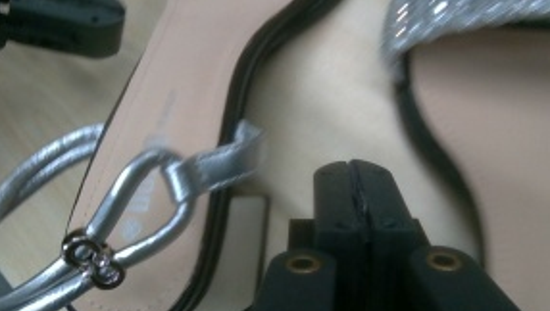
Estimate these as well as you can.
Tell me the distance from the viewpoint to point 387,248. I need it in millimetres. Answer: about 75 millimetres
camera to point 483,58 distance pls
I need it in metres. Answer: about 0.149 metres
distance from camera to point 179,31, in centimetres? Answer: about 18.8 centimetres
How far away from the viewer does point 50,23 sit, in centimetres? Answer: about 17.3 centimetres
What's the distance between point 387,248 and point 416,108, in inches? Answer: about 3.6 inches
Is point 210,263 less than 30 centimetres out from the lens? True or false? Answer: true
